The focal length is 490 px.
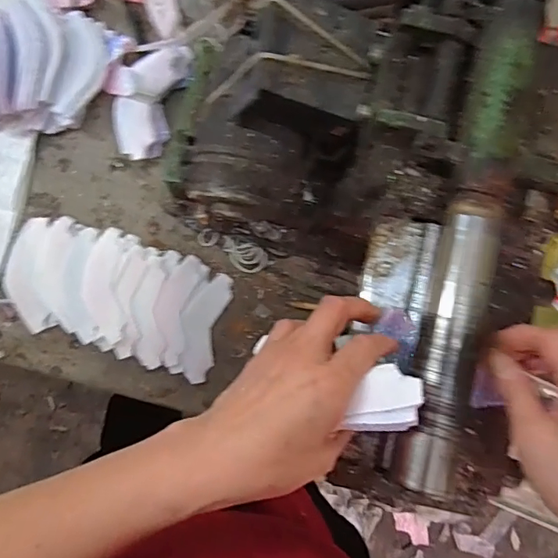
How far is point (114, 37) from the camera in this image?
518mm

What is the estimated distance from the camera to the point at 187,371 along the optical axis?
1.704 ft

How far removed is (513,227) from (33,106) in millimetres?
460

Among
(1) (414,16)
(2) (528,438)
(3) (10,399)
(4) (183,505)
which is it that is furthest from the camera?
(3) (10,399)

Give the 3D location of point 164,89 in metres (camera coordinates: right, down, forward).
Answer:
(-0.124, -0.207, 0.509)

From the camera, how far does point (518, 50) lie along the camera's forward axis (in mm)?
300

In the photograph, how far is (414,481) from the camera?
29.4 centimetres

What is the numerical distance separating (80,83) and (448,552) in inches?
54.25

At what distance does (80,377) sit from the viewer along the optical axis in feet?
1.671

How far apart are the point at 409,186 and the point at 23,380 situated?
111.9 centimetres

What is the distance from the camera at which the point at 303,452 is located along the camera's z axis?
0.845 ft

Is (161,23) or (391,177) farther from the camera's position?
(161,23)

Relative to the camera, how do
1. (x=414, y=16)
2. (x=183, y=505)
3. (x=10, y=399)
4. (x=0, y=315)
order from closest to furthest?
(x=183, y=505)
(x=414, y=16)
(x=0, y=315)
(x=10, y=399)

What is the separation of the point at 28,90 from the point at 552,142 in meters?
0.477

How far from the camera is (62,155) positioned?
519 millimetres

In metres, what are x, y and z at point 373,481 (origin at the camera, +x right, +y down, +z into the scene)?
(0.060, 0.129, 0.324)

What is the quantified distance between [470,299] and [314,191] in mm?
218

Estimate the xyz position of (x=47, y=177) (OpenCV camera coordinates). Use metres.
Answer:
(-0.254, -0.112, 0.516)

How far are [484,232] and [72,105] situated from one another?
42.3 cm

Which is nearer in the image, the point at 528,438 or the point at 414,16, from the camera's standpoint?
the point at 528,438

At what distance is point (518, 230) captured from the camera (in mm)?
340

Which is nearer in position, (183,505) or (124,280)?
(183,505)

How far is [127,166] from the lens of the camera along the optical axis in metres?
0.524
